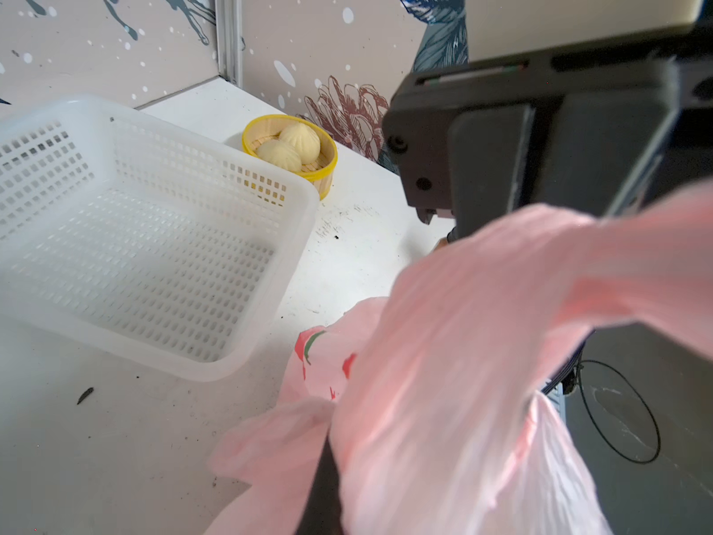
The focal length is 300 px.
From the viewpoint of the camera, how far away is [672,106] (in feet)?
0.207

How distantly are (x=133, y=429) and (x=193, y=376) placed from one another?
0.118 metres

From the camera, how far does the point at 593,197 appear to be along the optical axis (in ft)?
0.219

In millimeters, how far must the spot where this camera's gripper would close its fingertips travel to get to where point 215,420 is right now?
269

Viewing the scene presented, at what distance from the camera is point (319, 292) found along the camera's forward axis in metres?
0.428

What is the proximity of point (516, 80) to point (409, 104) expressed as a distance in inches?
1.18

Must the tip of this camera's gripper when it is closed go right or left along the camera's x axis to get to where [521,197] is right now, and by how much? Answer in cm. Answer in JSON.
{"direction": "right", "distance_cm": 4.5}

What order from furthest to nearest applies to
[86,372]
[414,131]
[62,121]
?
[62,121] > [86,372] > [414,131]

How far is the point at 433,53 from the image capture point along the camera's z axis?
561mm

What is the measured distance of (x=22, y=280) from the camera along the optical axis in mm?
317

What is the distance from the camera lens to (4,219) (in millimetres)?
314

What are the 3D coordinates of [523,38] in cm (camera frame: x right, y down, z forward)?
(5.0, -6.4, 9.1)

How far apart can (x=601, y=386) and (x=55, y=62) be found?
963mm

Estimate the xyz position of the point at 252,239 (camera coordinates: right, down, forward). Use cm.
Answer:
(-15.5, -3.9, 43.4)

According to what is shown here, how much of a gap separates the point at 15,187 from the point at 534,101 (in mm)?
497

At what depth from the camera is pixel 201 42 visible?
2.167 ft

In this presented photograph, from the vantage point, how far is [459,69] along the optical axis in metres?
0.100

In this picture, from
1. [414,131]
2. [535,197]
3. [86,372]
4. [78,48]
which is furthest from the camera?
[78,48]

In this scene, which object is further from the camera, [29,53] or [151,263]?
[29,53]

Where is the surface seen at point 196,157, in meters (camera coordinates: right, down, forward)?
(-0.211, -0.135, 0.383)

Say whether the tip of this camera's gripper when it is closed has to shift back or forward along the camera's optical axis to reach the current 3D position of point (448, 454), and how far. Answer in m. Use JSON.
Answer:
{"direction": "back", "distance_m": 0.042}

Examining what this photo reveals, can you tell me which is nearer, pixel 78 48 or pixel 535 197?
pixel 535 197

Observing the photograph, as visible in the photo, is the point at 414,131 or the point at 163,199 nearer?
the point at 414,131

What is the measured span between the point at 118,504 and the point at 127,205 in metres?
0.335

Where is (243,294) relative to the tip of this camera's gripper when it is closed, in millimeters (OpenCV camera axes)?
(-144, -16, 288)

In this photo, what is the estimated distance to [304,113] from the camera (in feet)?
2.435

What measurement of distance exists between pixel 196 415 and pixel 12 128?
355 mm
